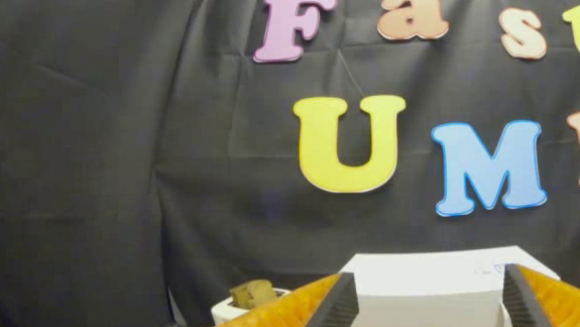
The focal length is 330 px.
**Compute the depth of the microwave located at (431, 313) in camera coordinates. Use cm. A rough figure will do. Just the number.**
48

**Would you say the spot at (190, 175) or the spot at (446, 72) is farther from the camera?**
spot at (190, 175)

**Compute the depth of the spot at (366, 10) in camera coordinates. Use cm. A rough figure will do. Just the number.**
107

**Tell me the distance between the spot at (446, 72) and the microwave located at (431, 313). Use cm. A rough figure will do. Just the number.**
81

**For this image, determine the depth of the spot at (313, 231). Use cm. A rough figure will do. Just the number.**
95

